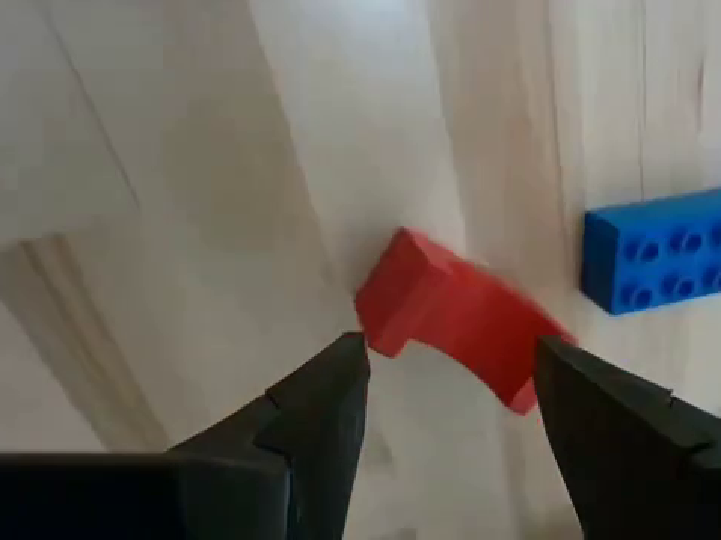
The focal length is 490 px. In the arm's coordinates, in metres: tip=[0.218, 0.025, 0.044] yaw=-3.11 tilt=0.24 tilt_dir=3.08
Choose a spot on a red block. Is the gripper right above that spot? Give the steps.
Red block: at (453, 323)
Where the gripper would land: (426, 302)
Gap right in the image ≈ 0.010 m
Gap up in the image ≈ -0.009 m
Image right, in the arm's axes = (cos(yaw), sin(yaw)) = (cos(-3.11), sin(-3.11)) = (-1.000, -0.032)
Image up, in the arm's axes = (-sin(yaw), cos(yaw)) = (0.032, -1.000)
Move = gap right × image right + gap up × image up = 0.010 × (-1.000, -0.032) + (-0.009) × (0.032, -1.000) = (-0.010, 0.009) m
New position = tip + move = (0.218, 0.025) + (-0.010, 0.009) = (0.208, 0.034) m
Length of the move = √((-0.010)² + 0.009²) = 0.013 m
Lined up (within 0.02 m)? 0.013 < 0.02, so yes
